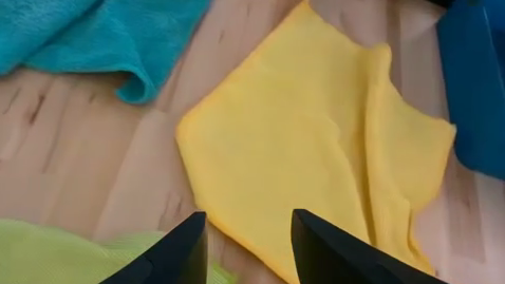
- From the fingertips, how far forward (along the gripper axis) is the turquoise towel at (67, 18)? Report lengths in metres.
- Approximately 0.236 metres.
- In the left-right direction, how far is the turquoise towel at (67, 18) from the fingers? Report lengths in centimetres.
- Left 14.6 centimetres.
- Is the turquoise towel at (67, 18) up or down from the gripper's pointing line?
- Up.
